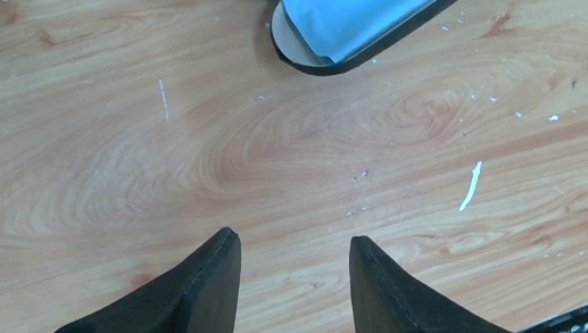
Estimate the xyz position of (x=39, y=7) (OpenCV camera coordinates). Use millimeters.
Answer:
(-131, -82, 253)

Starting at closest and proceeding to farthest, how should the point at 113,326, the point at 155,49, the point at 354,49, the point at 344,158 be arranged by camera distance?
the point at 113,326 → the point at 354,49 → the point at 155,49 → the point at 344,158

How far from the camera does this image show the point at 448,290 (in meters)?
0.320

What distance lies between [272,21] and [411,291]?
19.6 centimetres

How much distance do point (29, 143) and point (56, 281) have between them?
0.077 m

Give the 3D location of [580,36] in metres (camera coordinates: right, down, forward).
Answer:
(0.185, -0.084, 0.317)

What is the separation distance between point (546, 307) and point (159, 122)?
0.936ft

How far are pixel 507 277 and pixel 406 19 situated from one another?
191 mm

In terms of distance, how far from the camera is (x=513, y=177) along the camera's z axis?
12.57 inches

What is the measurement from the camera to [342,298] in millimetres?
306

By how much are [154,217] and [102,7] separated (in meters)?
0.116

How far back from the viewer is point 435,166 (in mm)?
307

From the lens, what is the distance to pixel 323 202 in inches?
11.65

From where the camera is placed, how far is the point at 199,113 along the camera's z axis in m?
0.275

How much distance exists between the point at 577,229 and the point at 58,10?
349 mm

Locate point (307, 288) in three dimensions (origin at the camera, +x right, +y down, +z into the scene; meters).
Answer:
(0.008, 0.075, 0.300)

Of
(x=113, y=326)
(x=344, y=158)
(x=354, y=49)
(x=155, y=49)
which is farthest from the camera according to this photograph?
(x=344, y=158)

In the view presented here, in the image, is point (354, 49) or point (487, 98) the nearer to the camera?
point (354, 49)

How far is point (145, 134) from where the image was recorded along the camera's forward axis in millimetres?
271

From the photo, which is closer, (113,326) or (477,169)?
(113,326)

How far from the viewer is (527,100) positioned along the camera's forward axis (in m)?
0.315

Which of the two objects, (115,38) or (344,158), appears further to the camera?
(344,158)

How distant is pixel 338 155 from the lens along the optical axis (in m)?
0.294
